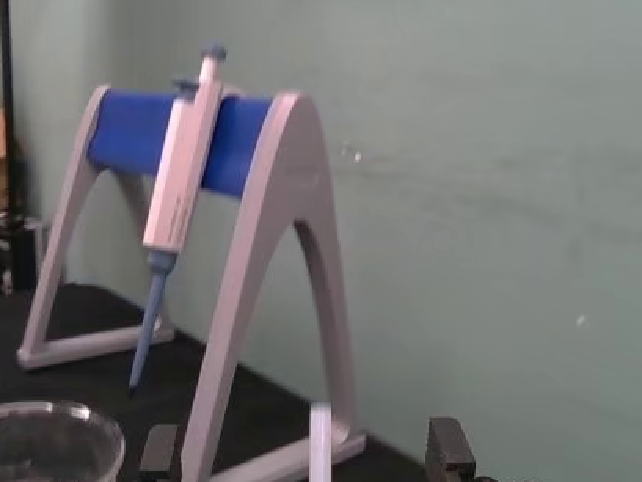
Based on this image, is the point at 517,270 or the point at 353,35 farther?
the point at 353,35

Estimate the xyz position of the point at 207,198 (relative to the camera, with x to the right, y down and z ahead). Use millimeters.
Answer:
(-205, -77, 1106)

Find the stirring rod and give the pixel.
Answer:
(321,481)

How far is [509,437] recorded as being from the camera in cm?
73.2

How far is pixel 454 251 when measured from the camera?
2.477 ft

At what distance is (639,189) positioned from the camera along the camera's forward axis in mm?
603

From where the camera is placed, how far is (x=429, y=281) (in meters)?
0.784

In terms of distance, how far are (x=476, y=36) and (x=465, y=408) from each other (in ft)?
1.434

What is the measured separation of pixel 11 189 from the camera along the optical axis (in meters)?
1.119

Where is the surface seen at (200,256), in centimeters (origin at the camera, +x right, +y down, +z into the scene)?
(-22.7, 2.9, 114.7)

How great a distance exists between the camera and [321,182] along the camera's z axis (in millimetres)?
407

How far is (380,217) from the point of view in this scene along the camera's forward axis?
828 mm

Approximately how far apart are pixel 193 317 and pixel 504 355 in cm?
64.6

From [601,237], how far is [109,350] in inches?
20.13

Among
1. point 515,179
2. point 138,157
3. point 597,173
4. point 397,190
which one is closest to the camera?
point 138,157

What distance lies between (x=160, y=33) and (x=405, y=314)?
28.97 inches

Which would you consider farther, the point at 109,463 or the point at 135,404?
the point at 135,404

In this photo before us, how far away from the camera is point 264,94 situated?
0.965 m
